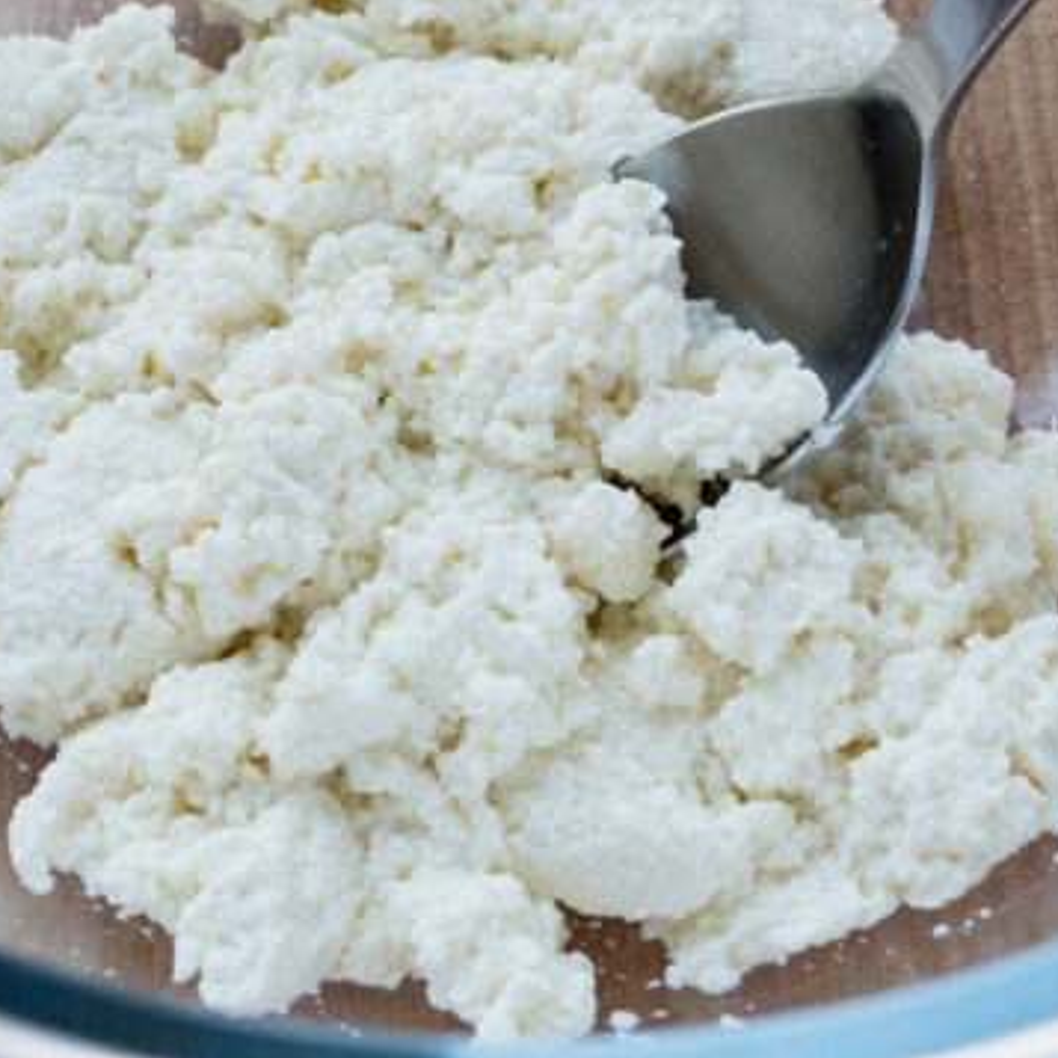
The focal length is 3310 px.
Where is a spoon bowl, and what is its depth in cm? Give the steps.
Location: (804, 226)
Edges: (769, 102), (843, 425)
Apparent size = sqrt((843 - 769)^2 + (425 - 102)^2) = 331 px
Physical size: about 3.6 cm
Depth = focal length * physical size / apparent size = 3310 * 3.6 / 331 = 36.0 cm
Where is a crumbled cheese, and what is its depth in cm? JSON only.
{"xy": [434, 460], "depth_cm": 35.2}
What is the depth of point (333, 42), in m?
0.376
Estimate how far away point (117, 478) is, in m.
0.347
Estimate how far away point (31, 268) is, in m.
0.361
